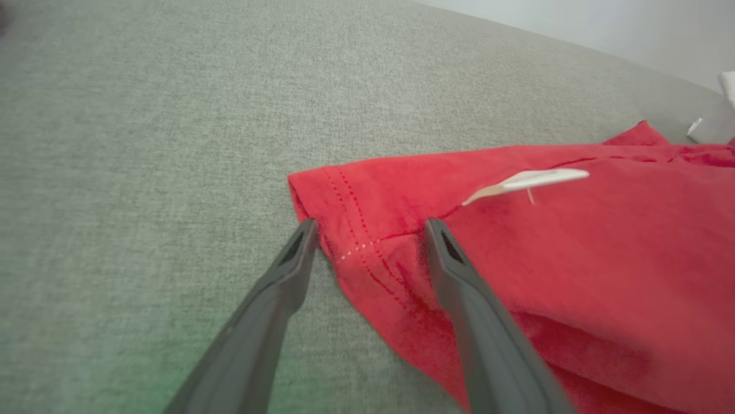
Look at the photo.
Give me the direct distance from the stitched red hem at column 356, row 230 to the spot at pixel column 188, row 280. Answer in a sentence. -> distance from the stitched red hem at column 356, row 230 to the spot at pixel column 188, row 280 is roughly 55 mm
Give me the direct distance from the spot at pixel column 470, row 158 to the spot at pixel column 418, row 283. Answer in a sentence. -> distance from the spot at pixel column 470, row 158 to the spot at pixel column 418, row 283 is roughly 67 mm
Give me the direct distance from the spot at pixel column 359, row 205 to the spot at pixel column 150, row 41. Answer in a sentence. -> distance from the spot at pixel column 359, row 205 to the spot at pixel column 150, row 41 is roughly 142 mm
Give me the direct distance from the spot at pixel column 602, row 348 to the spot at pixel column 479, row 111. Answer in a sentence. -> distance from the spot at pixel column 602, row 348 to the spot at pixel column 479, row 111 is roughly 125 mm
